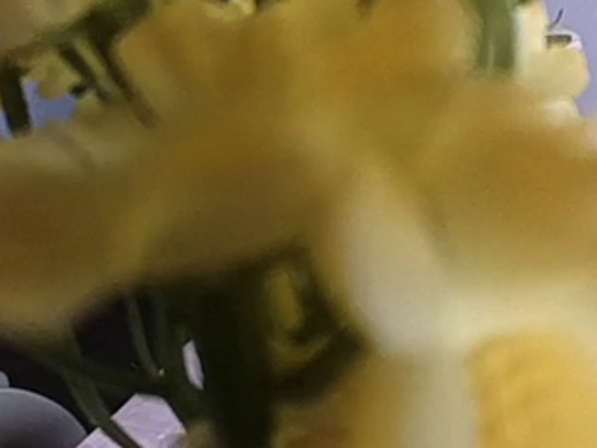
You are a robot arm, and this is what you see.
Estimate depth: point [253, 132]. 55 millimeters.
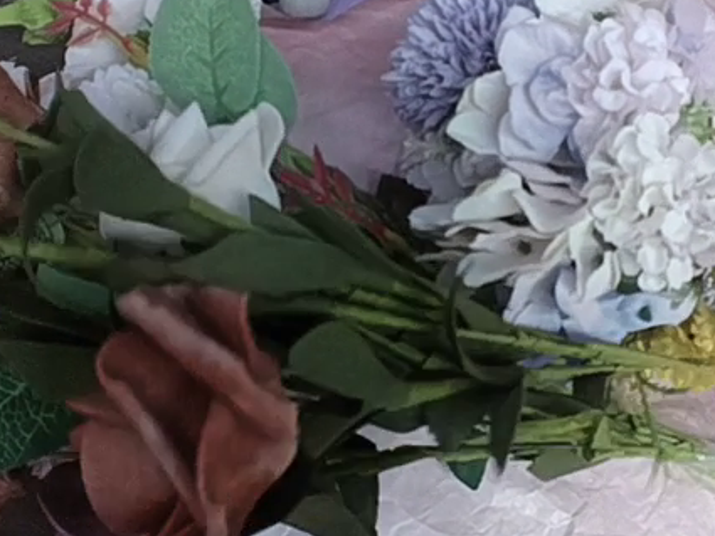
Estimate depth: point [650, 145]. 117 millimeters.
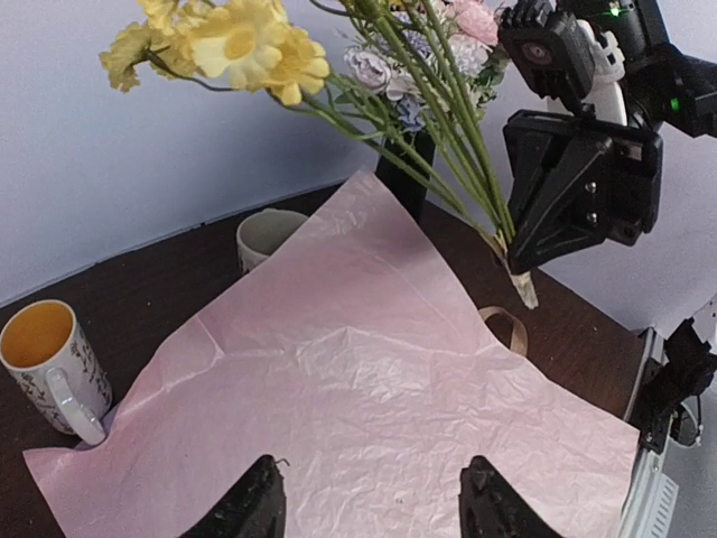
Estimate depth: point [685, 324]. 392 millimeters.
